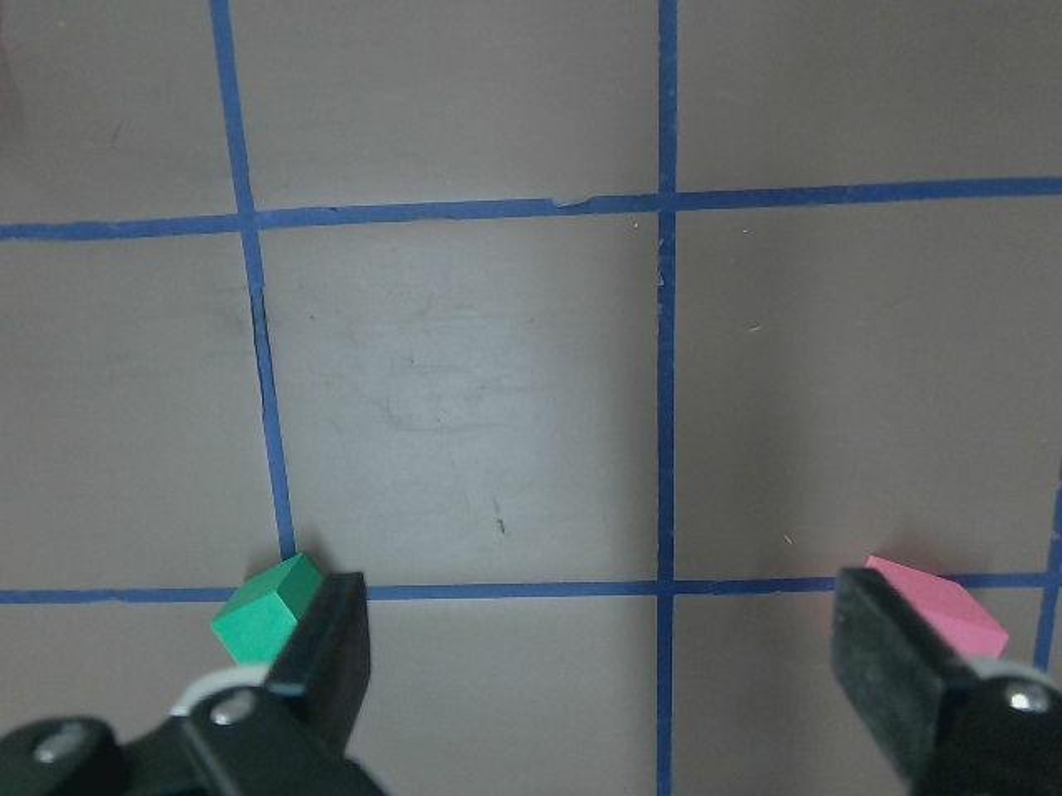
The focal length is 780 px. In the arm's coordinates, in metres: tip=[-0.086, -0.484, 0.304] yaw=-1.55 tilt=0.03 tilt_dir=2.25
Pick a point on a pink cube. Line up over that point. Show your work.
Pink cube: pixel (941, 601)
Going straight down, the gripper lands at: (588, 345)
Offset right in the image ≈ 0.200 m
Offset up in the image ≈ -0.143 m
Image right, in the arm's axes = (cos(yaw), sin(yaw)) = (cos(-1.55), sin(-1.55)) = (0.021, -1.000)
Image up, in the arm's axes = (-sin(yaw), cos(yaw)) = (1.000, 0.021)
Move = offset right × image right + offset up × image up = 0.200 × (0.021, -1.000) + (-0.143) × (1.000, 0.021) = (-0.139, -0.203) m
Goal = tip + move = (-0.086, -0.484) + (-0.139, -0.203) = (-0.225, -0.687) m
Length of the move = √((-0.139)² + (-0.203)²) = 0.246 m
Lined up before moving (within 0.02 m)? 0.246 ≥ 0.02, so no
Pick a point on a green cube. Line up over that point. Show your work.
Green cube: pixel (256, 622)
Going straight down, the gripper lands at: (588, 345)
Offset right in the image ≈ -0.192 m
Offset up in the image ≈ -0.151 m
Image right, in the arm's axes = (cos(yaw), sin(yaw)) = (cos(-1.55), sin(-1.55)) = (0.021, -1.000)
Image up, in the arm's axes = (-sin(yaw), cos(yaw)) = (1.000, 0.021)
Move = offset right × image right + offset up × image up = -0.192 × (0.021, -1.000) + (-0.151) × (1.000, 0.021) = (-0.155, 0.189) m
Goal = tip + move = (-0.086, -0.484) + (-0.155, 0.189) = (-0.241, -0.295) m
Length of the move = √((-0.155)² + 0.189²) = 0.244 m
Lined up before moving (within 0.02 m)? 0.244 ≥ 0.02, so no
